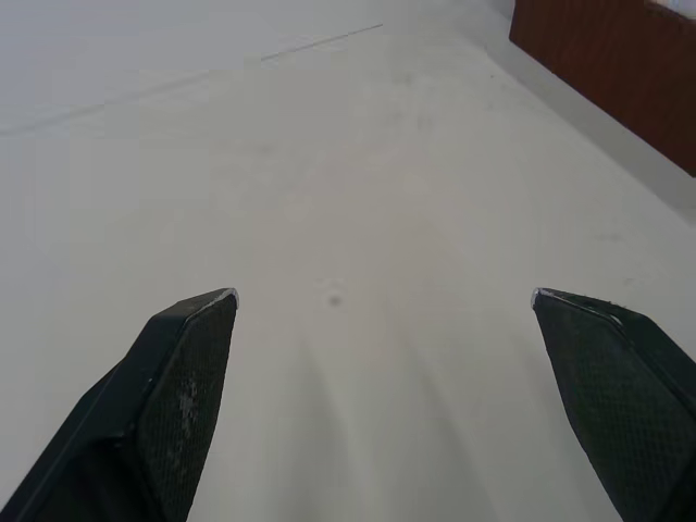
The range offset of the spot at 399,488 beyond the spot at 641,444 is 6cm.
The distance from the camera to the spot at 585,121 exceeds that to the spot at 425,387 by 7cm.
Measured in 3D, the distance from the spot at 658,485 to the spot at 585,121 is 20cm.
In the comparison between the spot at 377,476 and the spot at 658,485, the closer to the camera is the spot at 658,485.
